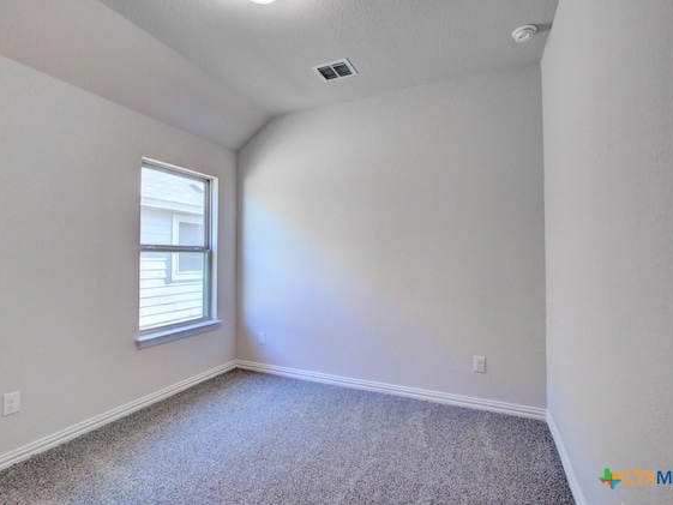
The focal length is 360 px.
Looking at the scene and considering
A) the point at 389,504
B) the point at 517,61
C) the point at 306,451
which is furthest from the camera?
the point at 517,61

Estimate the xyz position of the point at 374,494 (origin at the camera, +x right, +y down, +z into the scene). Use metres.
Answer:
(0.18, 1.16, 1.74)

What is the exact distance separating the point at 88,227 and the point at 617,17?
280 centimetres

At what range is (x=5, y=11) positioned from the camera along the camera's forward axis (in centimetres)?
173

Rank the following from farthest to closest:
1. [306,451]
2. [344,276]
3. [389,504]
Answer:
[344,276]
[306,451]
[389,504]

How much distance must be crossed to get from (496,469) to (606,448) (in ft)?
2.68

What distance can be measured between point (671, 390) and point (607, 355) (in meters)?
0.45

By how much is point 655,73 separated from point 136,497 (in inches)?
97.5

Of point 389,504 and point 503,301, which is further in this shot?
point 503,301

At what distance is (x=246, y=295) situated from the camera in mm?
3602

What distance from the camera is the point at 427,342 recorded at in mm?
2876

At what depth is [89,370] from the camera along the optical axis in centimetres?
233

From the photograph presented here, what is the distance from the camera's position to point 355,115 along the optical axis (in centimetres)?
314

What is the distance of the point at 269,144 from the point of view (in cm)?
349

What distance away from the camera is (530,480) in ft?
6.13

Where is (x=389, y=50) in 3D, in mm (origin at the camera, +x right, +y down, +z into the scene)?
(346, -1337, 2416)

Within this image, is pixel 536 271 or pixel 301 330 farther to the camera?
pixel 301 330

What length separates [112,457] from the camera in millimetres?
2002

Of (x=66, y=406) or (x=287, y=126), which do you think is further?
(x=287, y=126)

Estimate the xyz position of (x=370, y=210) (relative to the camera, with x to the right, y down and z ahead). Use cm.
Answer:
(28, -36, 308)

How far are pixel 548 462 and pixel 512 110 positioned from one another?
2.24m

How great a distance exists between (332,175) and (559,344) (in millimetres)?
2095

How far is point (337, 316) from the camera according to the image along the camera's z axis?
3.20 metres
